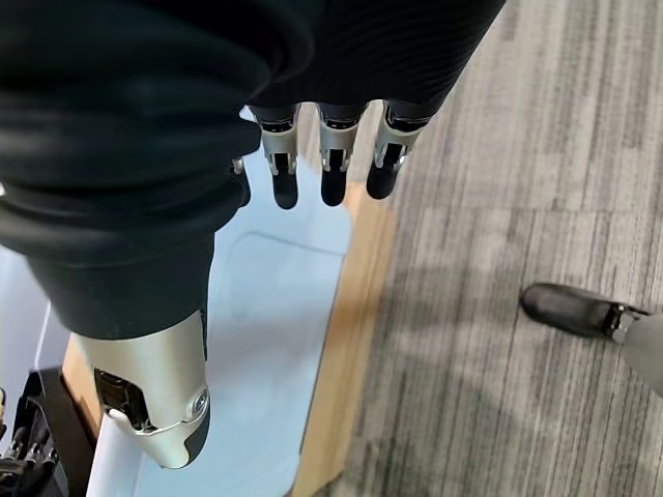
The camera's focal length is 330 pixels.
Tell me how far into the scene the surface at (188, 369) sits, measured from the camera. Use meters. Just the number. 0.078
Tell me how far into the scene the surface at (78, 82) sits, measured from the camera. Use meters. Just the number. 0.039
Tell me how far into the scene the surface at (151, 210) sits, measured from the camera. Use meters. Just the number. 0.052
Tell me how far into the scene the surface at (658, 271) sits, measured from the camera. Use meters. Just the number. 0.471
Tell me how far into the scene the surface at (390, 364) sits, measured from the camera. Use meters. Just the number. 0.595
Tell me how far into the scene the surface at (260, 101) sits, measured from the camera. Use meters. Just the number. 0.089
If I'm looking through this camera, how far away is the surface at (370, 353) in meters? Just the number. 0.615
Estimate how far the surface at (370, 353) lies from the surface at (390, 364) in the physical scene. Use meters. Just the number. 0.041
